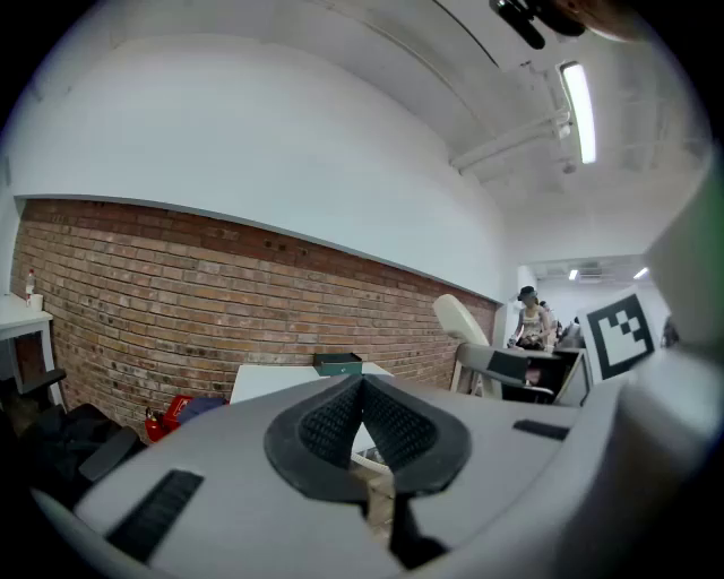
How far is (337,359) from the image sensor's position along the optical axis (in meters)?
0.915

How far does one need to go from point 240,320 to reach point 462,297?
205.2 centimetres

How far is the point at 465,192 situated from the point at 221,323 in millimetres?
2550

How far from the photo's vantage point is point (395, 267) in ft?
4.108

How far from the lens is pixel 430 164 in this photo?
1349 mm

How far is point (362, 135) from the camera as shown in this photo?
3.098 feet

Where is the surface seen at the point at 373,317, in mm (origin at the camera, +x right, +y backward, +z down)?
(77, -1149, 189)

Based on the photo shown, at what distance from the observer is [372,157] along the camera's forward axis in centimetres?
98.6

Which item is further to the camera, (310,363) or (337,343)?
(337,343)

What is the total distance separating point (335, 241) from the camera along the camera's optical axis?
2.804ft

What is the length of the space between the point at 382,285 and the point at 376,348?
449 millimetres

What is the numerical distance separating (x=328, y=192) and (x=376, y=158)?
0.499m

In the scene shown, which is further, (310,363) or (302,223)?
(310,363)

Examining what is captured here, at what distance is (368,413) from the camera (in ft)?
0.313

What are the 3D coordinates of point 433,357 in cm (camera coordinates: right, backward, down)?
(68.8, -151.7, 66.3)

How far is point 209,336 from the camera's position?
0.652 m

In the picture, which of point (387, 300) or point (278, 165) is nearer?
point (278, 165)
